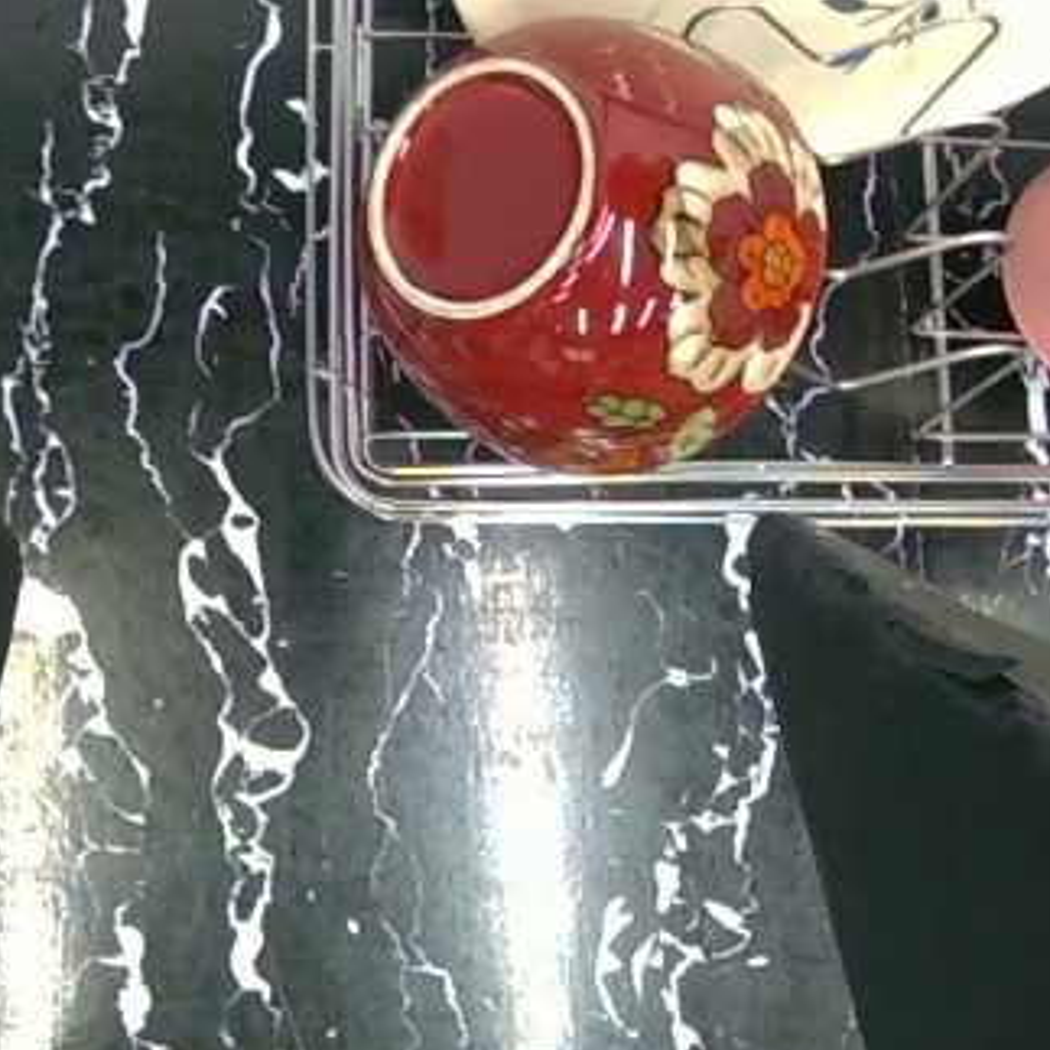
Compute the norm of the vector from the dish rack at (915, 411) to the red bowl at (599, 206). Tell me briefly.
Roughly 189 millimeters.
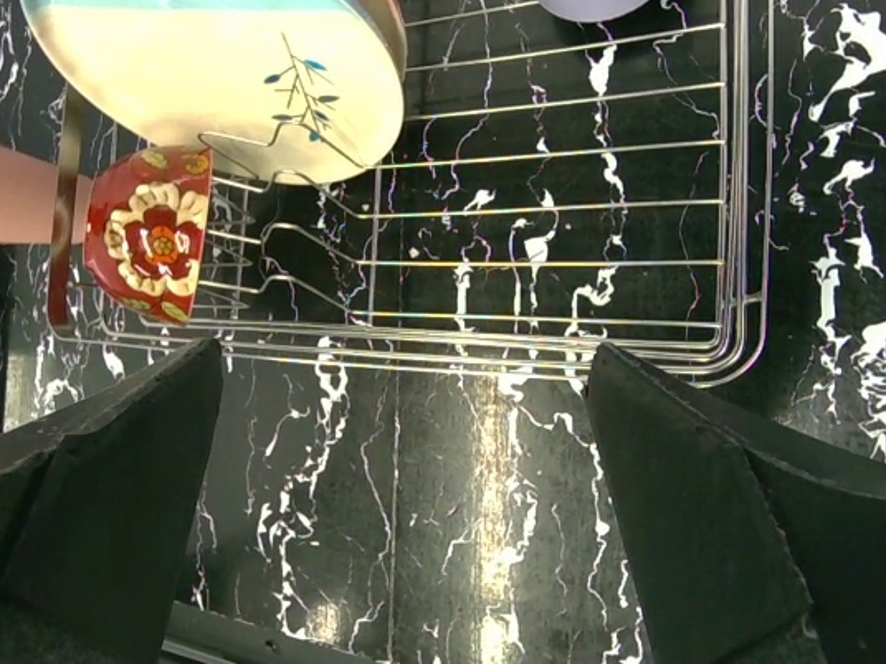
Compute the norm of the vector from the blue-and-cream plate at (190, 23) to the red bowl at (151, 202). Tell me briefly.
Roughly 98 millimeters.
